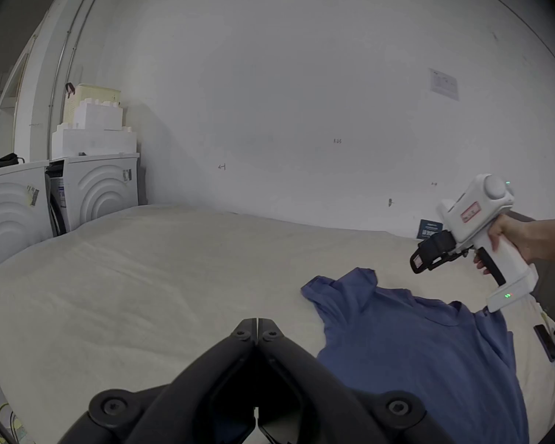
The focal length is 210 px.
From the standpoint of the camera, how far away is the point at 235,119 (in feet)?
3.62

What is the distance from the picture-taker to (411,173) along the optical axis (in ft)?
3.30

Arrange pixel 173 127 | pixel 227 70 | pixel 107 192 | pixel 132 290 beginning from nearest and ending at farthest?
pixel 132 290, pixel 107 192, pixel 227 70, pixel 173 127

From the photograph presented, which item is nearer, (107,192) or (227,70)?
(107,192)

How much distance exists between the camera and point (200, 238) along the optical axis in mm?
724

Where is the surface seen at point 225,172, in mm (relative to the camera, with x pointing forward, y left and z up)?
(1193, 308, 295)

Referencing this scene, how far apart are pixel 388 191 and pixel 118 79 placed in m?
2.20

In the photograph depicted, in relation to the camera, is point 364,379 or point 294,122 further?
point 294,122

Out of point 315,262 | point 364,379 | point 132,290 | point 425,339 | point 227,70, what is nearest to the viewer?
point 364,379

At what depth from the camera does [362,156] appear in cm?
103.8

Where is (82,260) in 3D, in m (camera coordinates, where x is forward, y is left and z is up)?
(0.435, 0.586, -0.112)

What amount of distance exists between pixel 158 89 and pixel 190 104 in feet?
1.11

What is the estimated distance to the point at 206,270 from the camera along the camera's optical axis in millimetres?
516

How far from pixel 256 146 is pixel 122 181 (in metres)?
0.86

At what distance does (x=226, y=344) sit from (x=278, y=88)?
1.24 meters

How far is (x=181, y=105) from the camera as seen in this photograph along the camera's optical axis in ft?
3.69

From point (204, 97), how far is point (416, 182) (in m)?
1.35

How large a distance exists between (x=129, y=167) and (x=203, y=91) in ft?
2.21

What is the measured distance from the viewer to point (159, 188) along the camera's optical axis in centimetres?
129.9

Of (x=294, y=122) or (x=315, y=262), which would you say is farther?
(x=294, y=122)

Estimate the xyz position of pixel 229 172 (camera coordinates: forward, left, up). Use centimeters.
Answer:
(118.6, 27.9, 29.7)

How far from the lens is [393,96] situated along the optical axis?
0.92 m

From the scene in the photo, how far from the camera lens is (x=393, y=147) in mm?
992
